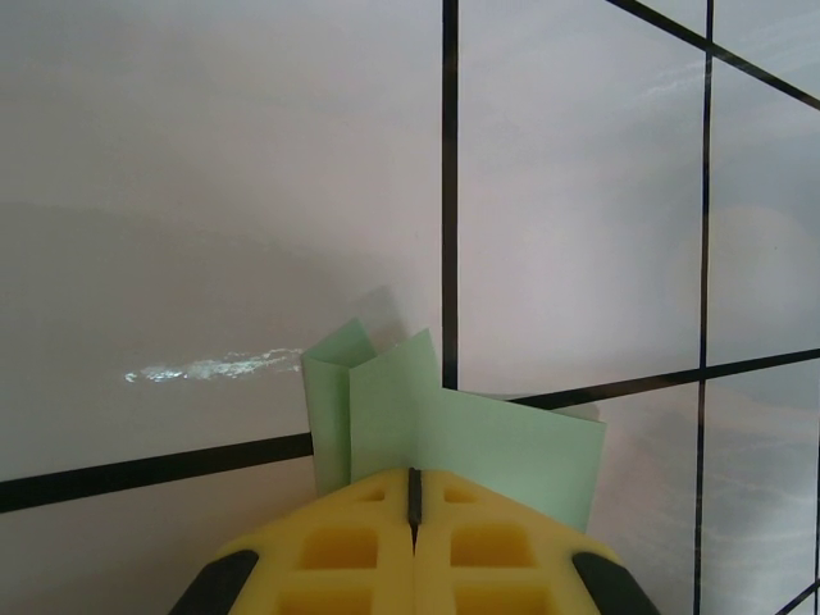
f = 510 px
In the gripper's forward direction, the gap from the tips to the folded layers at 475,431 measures 1.4 cm.
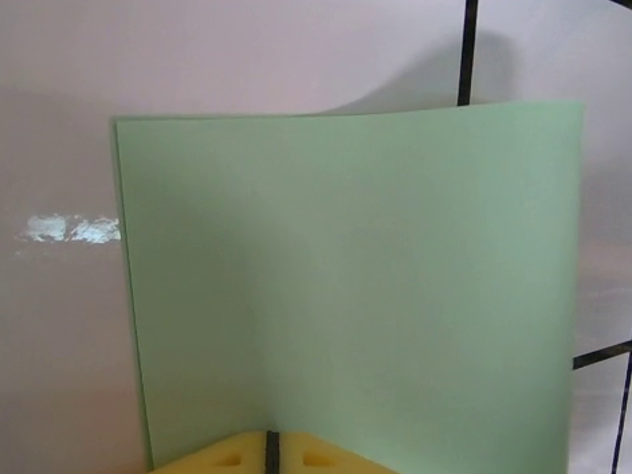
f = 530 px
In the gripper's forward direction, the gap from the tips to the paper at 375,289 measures 2.2 cm.
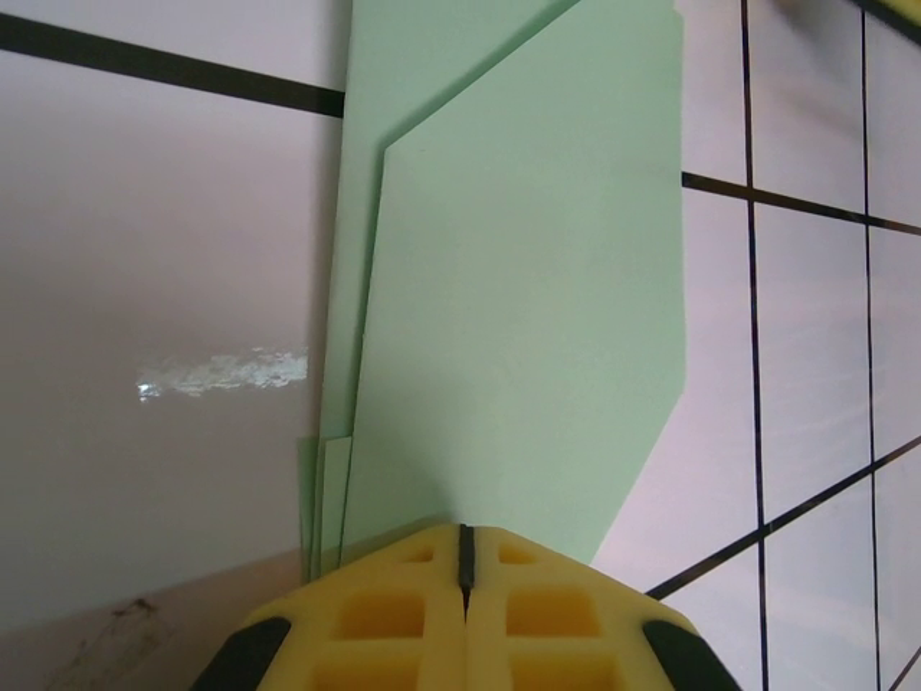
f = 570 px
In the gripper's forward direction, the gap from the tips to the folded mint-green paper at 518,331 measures 2.7 cm.
